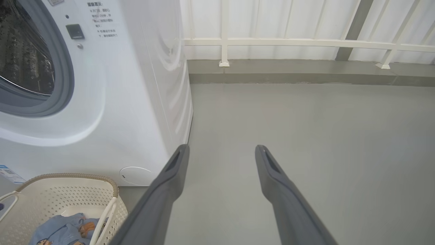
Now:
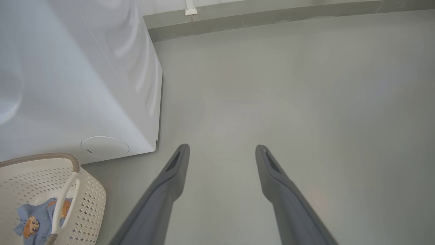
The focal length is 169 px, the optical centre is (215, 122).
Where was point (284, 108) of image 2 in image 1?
[299, 167]
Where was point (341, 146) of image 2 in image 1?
[350, 214]
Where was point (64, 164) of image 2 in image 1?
[102, 186]
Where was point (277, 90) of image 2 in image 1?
[293, 147]
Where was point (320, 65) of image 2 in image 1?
[336, 129]
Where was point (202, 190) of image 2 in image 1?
[215, 234]
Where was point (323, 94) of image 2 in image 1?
[337, 158]
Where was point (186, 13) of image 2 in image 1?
[220, 64]
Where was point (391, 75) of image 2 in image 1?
[403, 149]
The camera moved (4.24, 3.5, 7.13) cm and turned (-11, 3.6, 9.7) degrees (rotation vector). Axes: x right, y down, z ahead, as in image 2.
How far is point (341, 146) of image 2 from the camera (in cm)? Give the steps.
Same point in image 1: (350, 214)
Lens distortion: too large to triangulate
Depth ~ 42.8 cm
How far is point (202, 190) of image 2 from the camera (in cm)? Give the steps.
Same point in image 1: (215, 234)
Lens distortion: small
Without the rotation = (215, 234) rotated by (11, -3.6, -9.7) degrees = (219, 192)
Parallax in x = 219 - 202 = 17 px
Pixels from centre = 219 - 215 = 4 px
Depth = (focal length * move right - pixels from centre * move ahead) / parallax = (169 * 4.24 - 4 * 7.13) / 17 = (716.56 - 28.52) / 17 = 688.04 / 17 = 40.5 cm
